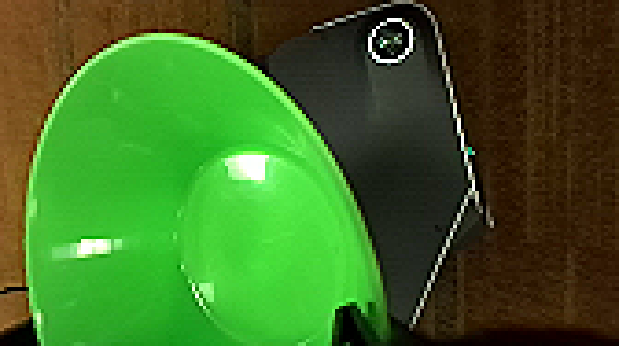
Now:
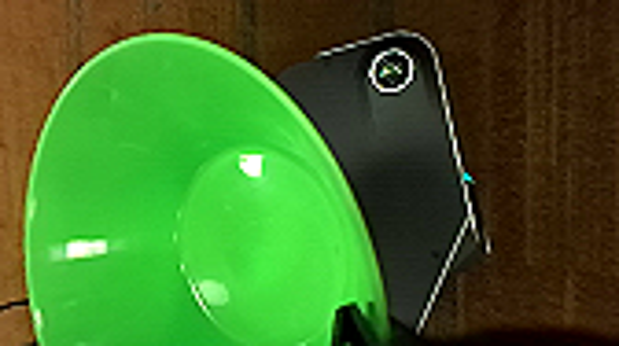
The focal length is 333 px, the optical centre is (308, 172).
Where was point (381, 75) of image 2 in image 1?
[380, 46]
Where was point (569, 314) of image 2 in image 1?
[569, 290]
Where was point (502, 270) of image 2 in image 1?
[503, 248]
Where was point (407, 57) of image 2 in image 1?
[407, 27]
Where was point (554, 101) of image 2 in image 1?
[555, 75]
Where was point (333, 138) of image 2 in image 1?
[331, 114]
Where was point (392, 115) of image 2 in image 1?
[391, 89]
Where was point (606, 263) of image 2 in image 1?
[606, 237]
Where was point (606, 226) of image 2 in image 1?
[606, 200]
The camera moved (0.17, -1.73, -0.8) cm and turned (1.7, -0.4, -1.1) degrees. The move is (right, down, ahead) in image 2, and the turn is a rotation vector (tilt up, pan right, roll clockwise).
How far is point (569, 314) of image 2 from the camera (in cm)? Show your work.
Match in image 1: (569, 290)
Lens distortion: small
Without the rotation = (569, 290) rotated by (-1.7, 0.4, 1.1) degrees = (573, 307)
Parallax in y = 307 - 314 = -7 px, too small to triangulate
Depth ≈ 60.4 cm
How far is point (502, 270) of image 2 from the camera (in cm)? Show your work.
Match in image 1: (503, 248)
Lens distortion: small
Without the rotation = (503, 248) rotated by (-1.7, 0.4, 1.1) degrees = (506, 263)
Parallax in y = 263 - 270 = -7 px, too small to triangulate
Depth ≈ 63.9 cm
